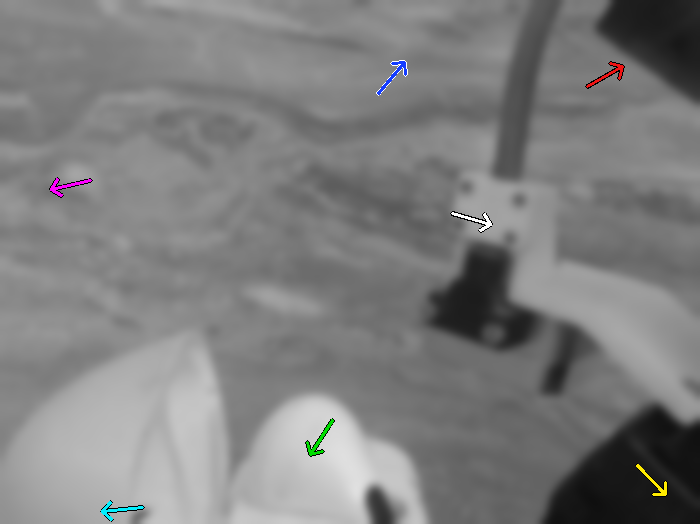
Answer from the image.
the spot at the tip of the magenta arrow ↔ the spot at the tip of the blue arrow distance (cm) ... 23.5
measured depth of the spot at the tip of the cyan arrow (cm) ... 6.3
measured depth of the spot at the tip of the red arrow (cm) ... 57.8
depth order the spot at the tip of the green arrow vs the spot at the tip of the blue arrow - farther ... spot at the tip of the blue arrow
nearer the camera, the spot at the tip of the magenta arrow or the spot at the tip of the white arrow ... spot at the tip of the white arrow
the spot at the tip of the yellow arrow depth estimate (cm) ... 17.5
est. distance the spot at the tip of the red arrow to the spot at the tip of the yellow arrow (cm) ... 45.1
